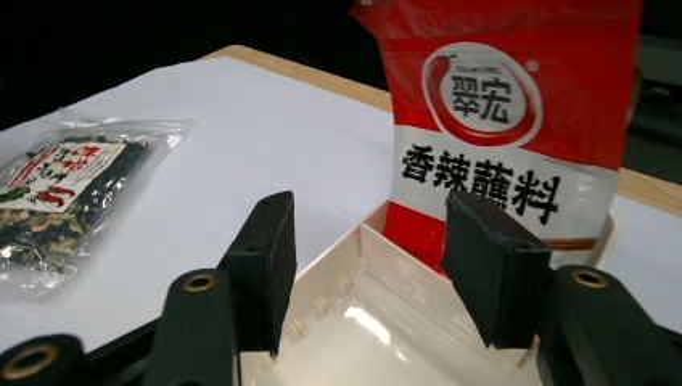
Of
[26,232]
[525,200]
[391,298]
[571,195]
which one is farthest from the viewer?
[26,232]

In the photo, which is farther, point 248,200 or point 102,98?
point 102,98

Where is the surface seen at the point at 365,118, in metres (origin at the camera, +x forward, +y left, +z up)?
(0.473, -0.034, 0.101)

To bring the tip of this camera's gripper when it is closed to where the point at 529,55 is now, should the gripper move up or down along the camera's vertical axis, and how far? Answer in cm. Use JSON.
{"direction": "up", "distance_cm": 7.3}

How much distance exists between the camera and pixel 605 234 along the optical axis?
8.01 inches

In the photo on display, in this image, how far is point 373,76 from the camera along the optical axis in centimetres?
175.6

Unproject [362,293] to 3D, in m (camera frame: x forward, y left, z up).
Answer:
(0.279, -0.018, -0.080)

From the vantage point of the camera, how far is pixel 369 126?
0.46 meters

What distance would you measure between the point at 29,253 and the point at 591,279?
0.41m

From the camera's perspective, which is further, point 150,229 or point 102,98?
point 102,98

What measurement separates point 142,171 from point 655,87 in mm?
2199

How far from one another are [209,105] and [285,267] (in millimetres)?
493

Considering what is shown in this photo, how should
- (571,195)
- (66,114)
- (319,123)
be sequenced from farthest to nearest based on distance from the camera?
(66,114) → (319,123) → (571,195)

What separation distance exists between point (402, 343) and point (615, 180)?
166 millimetres

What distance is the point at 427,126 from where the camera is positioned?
9.91 inches

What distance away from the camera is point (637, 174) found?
1.285ft

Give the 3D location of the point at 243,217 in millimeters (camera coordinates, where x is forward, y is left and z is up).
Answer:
(352, 97, -25)

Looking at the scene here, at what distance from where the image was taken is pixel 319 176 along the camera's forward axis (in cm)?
39.2

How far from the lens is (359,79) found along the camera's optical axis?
1.77 m

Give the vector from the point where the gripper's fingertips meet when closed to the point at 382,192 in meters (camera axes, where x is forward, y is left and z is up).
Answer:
(0.257, -0.035, 0.007)

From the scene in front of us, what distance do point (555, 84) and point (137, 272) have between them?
0.34 m

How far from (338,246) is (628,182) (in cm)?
34.7

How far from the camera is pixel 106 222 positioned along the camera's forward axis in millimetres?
351

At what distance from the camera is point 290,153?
0.42 metres

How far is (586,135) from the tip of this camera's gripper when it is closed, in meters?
0.12

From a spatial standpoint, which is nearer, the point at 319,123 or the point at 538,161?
the point at 538,161

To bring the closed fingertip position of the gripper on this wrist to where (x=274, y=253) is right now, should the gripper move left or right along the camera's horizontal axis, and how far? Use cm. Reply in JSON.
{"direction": "left", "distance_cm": 2.3}
